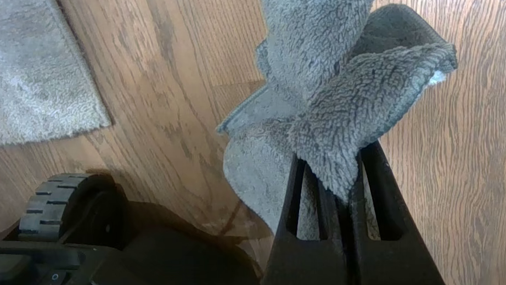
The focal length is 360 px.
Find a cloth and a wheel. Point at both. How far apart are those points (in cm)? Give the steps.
Cloth: at (26, 93), depth ≈ 47.7 cm
Wheel: at (77, 205), depth ≈ 45.3 cm
Difference across the image ≈ 16.9 cm
Depth difference = 47.7 − 45.3 = 2.4 cm
Total distance = √(difference across the image² + depth difference²) = √(16.9² + 2.4²) = 17.1 cm
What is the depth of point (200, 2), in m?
0.41
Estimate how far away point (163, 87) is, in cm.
46.1
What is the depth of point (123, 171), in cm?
52.7
